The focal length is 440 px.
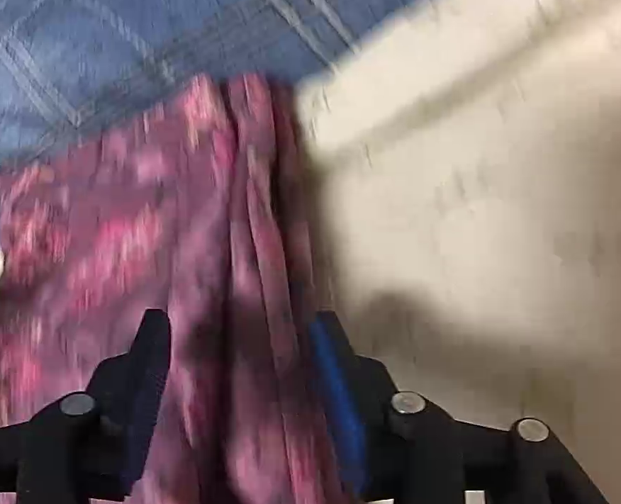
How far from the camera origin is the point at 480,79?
15.2 centimetres

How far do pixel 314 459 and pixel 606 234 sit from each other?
0.105m

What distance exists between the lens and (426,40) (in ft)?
0.564

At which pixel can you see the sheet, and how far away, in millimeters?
[544, 183], 122 millimeters

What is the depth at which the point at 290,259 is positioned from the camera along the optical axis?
156 millimetres

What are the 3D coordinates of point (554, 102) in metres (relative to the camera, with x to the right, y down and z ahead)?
(0.087, -0.048, 0.129)

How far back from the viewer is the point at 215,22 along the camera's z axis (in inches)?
7.32

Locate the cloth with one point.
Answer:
(154,254)

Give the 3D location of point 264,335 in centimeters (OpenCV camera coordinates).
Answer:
(-1.4, 2.7, 13.7)

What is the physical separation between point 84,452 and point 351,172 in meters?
0.137

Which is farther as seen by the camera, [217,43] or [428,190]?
[217,43]

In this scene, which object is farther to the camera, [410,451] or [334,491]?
[334,491]

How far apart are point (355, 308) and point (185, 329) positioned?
0.056 meters

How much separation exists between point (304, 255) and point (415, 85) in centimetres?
8.4

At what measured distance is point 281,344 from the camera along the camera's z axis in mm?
136

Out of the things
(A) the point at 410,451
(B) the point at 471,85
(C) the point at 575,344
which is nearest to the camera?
(A) the point at 410,451

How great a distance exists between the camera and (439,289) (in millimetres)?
129

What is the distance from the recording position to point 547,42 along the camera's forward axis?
138 mm

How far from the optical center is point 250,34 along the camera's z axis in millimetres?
191
